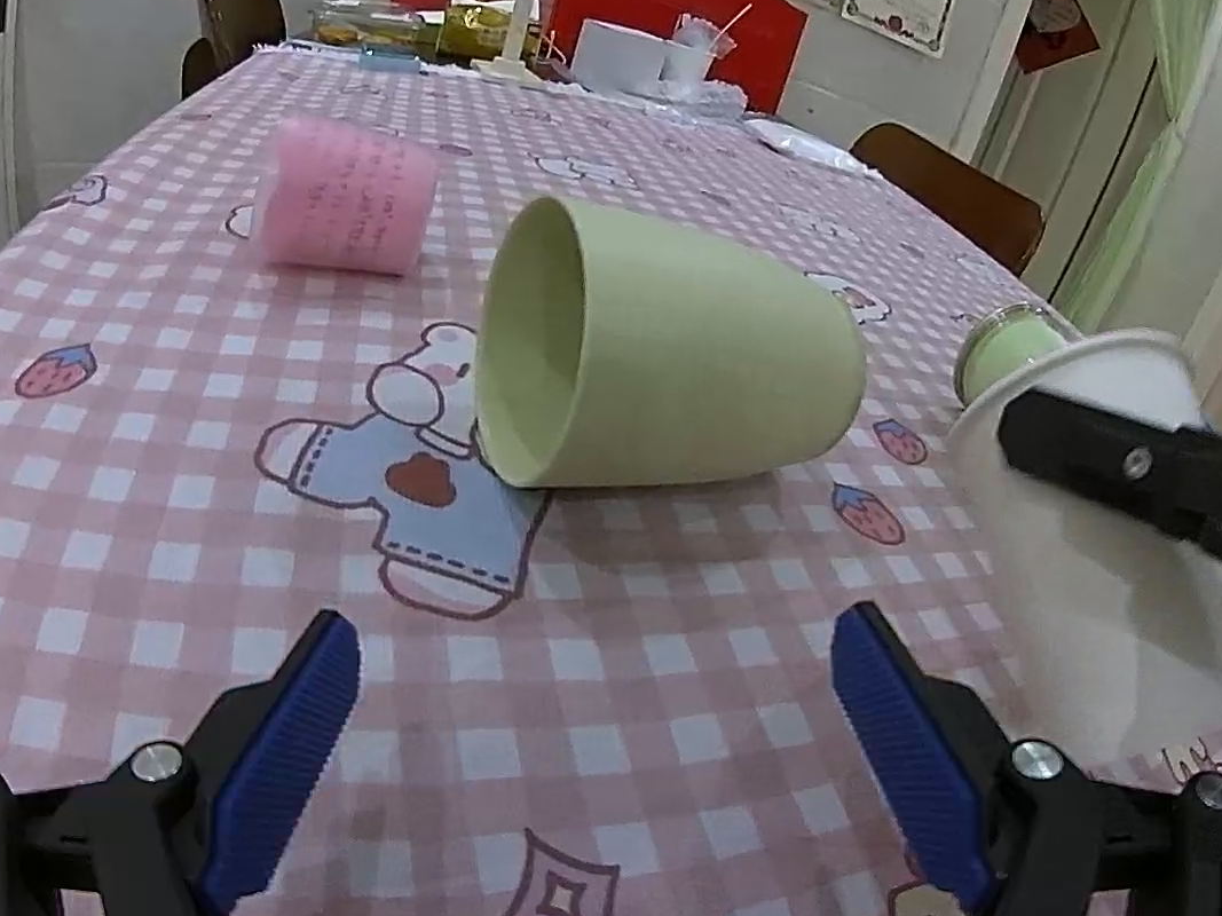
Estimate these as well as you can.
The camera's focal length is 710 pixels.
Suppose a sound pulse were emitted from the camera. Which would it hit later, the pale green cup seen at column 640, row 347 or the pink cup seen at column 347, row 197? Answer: the pink cup
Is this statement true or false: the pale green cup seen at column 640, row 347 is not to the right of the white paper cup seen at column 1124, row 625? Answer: true
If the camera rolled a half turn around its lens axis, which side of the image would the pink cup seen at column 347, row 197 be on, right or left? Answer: right
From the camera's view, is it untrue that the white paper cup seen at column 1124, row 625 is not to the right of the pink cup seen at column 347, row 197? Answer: yes
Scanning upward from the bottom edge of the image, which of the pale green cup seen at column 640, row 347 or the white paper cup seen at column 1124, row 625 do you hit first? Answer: the white paper cup
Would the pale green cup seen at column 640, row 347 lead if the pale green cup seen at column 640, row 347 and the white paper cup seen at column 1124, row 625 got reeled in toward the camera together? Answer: no
